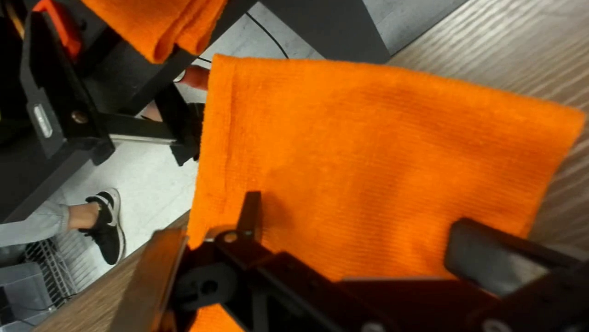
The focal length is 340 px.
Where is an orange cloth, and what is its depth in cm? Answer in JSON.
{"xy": [381, 150], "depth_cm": 14.2}
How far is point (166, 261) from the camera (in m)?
0.100
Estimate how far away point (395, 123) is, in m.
0.139
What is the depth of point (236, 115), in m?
0.159
